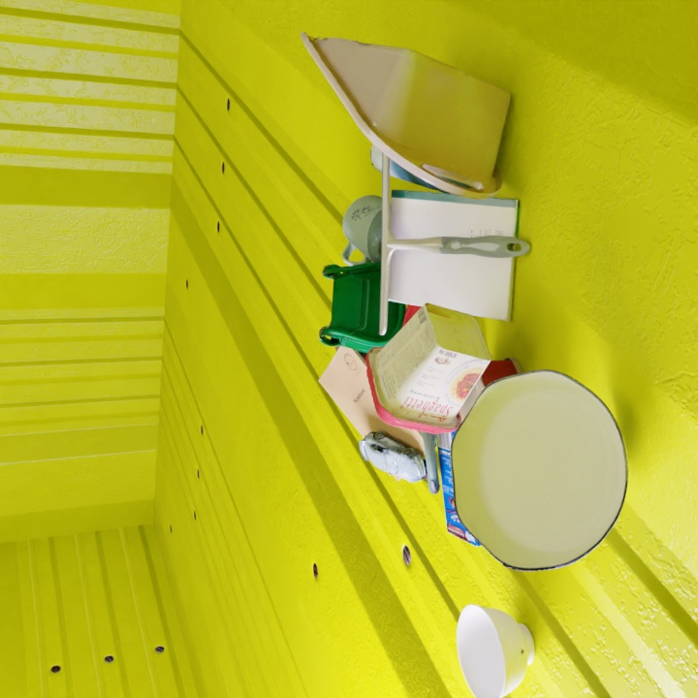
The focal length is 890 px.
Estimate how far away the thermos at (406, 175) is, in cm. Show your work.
Opposite edges: (371, 146), (441, 190)
True span parallel to the image plane ≈ 11.3 cm
Span in the image = √((441 - 371)² + (190 - 146)²) = 83 px
Depth = focal length · true span / span in the image = 890 · 11.3 / 83 = 121.2 cm
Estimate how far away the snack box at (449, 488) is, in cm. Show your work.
Opposite edges: (441, 435), (465, 541)
True span parallel to the image plane ≈ 14.5 cm
Span in the image = √((465 - 441)² + (541 - 435)²) = 109 px
Depth = focal length · true span / span in the image = 890 · 14.5 / 109 = 118.4 cm
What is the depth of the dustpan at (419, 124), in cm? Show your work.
Opposite edges: (301, 39), (505, 127)
True span parallel to the image plane ≈ 26.8 cm
Span in the image = √((505 - 301)² + (127 - 39)²) = 222 px
Depth = focal length · true span / span in the image = 890 · 26.8 / 222 = 107.4 cm
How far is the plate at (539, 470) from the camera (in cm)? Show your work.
Opposite edges: (539, 370), (539, 570)
True span parallel to the image plane ≈ 21.0 cm
Span in the image = 570 - 370 = 200 px
Depth = focal length · true span / span in the image = 890 · 21.0 / 200 = 93.5 cm
